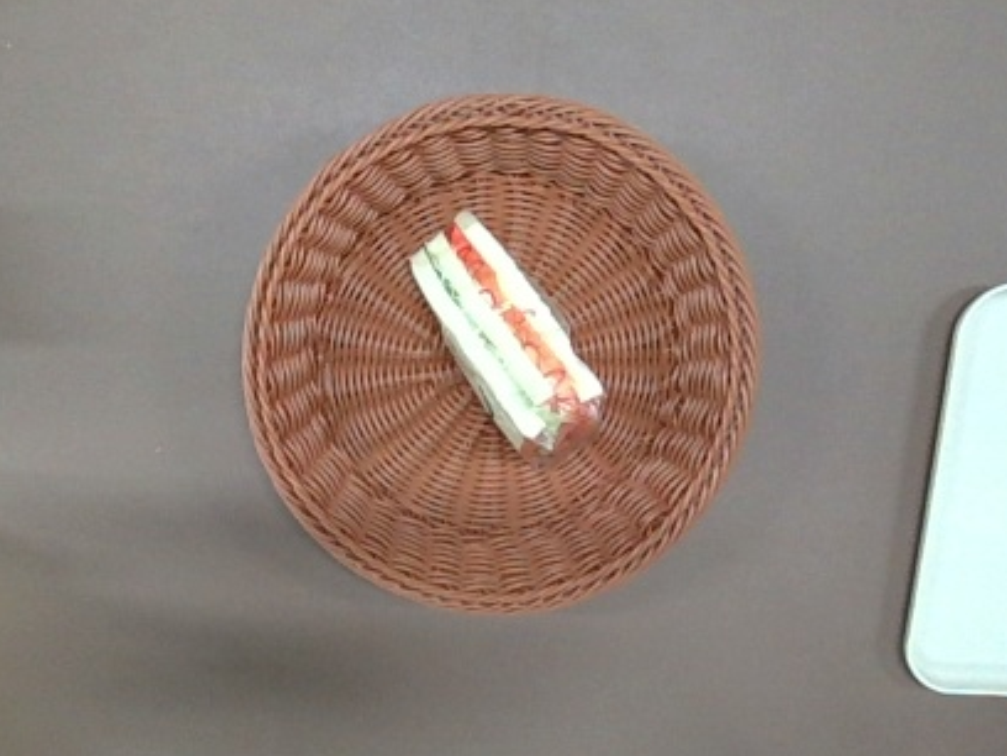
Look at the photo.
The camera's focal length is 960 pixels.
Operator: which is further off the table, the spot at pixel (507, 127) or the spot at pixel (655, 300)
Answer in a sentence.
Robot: It's the spot at pixel (507, 127).
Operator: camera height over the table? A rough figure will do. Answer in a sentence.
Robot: It's 605 mm up.
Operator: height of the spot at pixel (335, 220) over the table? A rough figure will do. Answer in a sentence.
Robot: It's 37 mm up.
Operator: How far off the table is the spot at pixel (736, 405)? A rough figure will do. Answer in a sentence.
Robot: It's 59 mm up.
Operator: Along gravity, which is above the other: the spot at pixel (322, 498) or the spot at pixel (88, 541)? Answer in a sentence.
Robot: It's the spot at pixel (322, 498).
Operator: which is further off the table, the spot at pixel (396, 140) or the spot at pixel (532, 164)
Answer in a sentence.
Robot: It's the spot at pixel (396, 140).
